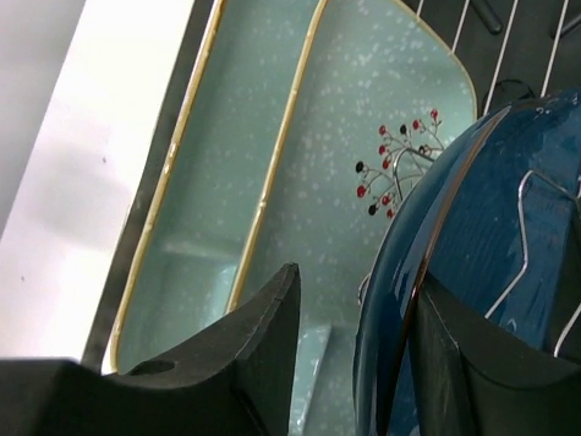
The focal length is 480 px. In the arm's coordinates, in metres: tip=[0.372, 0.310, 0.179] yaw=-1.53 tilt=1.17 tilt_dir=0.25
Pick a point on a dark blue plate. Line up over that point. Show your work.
Dark blue plate: pixel (499, 223)
Going straight down, the gripper lands at: (477, 303)
Error right in the picture ≈ 0.034 m
Error up in the picture ≈ 0.027 m
Picture right, in the arm's axes = (cos(yaw), sin(yaw)) = (cos(-1.53), sin(-1.53)) = (0.041, -0.999)
Picture up, in the arm's axes = (-sin(yaw), cos(yaw)) = (0.999, 0.041)
Move = error right · picture right + error up · picture up = 0.034 · (0.041, -0.999) + 0.027 · (0.999, 0.041) = (0.028, -0.033) m
Target = tip + move = (0.372, 0.310) + (0.028, -0.033) = (0.400, 0.277) m
Distance to move = √(0.028² + (-0.033)²) = 0.043 m
Lined up before the move (within 0.02 m)? 0.043 ≥ 0.02, so no
